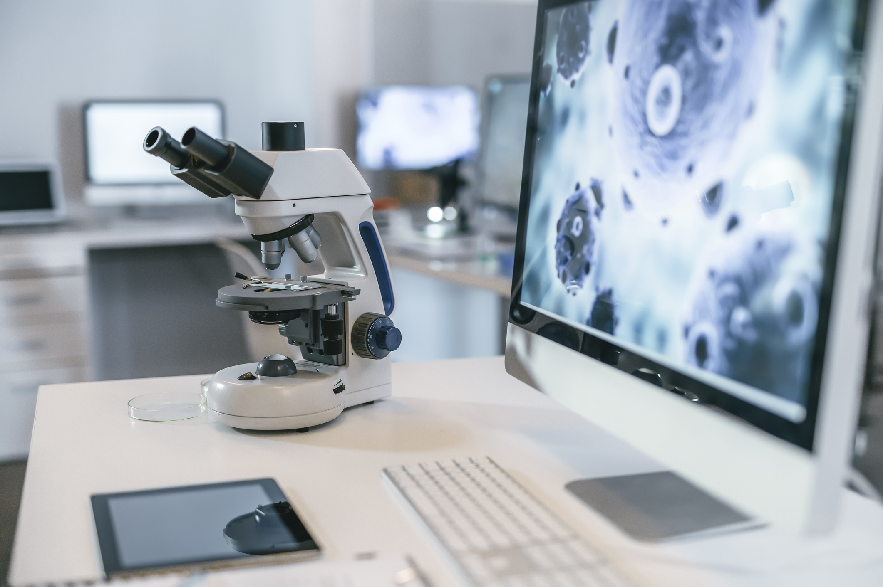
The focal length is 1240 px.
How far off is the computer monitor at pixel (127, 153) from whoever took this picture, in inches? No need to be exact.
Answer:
154
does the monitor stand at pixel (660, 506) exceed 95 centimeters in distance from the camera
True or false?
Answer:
True
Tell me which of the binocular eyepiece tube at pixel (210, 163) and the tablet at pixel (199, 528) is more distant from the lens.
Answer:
binocular eyepiece tube
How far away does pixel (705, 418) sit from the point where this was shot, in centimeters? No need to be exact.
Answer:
115
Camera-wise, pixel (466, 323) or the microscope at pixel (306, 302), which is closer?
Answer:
microscope at pixel (306, 302)
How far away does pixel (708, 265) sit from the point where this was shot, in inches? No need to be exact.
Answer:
45
